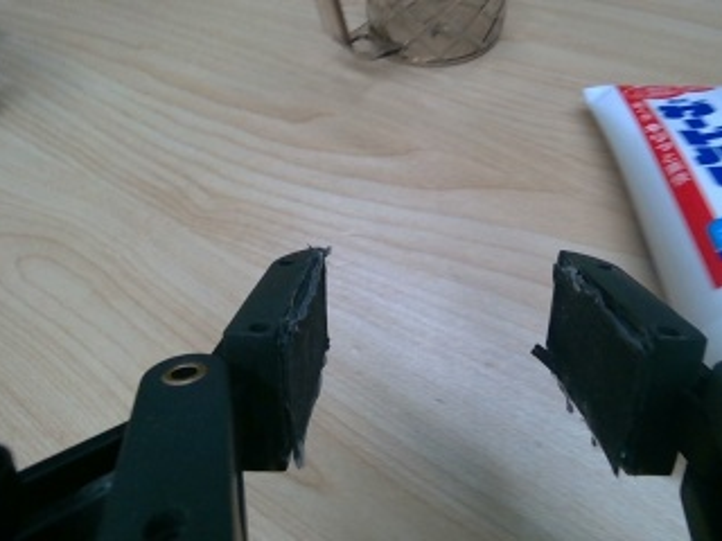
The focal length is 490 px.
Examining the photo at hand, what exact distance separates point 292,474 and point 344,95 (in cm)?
17.4

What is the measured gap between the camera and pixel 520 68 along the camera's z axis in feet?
0.774

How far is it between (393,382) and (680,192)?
0.106 meters

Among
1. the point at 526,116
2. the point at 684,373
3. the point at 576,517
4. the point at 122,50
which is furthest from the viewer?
the point at 122,50

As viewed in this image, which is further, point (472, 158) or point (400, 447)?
point (472, 158)

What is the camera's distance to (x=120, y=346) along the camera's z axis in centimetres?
17.2

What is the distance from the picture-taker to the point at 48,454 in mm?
153

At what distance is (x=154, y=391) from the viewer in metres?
0.066

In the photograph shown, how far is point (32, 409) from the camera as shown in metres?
0.163

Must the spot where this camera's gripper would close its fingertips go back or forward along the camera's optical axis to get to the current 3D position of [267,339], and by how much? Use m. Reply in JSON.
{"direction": "back", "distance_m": 0.040}

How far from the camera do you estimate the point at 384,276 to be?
174mm

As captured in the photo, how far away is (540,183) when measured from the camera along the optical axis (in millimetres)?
191

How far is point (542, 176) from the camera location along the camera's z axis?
19.3 centimetres

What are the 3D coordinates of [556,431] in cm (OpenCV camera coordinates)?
(5.6, 4.6, 13.6)

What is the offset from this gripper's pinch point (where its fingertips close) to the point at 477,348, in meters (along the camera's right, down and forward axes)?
(0.020, 0.018, 0.043)

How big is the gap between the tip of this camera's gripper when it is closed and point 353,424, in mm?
56

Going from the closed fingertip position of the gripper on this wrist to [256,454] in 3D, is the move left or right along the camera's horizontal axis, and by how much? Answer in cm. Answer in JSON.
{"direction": "left", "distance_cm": 3.3}

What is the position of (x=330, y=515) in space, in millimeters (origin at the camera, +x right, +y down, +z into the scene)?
(-8, 66, 132)

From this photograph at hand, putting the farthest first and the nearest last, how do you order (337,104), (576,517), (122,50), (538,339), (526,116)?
1. (122,50)
2. (337,104)
3. (526,116)
4. (538,339)
5. (576,517)

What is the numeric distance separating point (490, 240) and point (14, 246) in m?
0.188

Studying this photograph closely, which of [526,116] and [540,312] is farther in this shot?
[526,116]

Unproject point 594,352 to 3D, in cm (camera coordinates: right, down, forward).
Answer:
(4.0, 1.4, 8.1)

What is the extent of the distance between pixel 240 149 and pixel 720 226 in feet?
0.611

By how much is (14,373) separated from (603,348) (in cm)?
18.2

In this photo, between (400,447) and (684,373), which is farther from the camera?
(400,447)

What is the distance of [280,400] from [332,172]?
14.8 cm

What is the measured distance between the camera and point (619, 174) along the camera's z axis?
18.8 centimetres
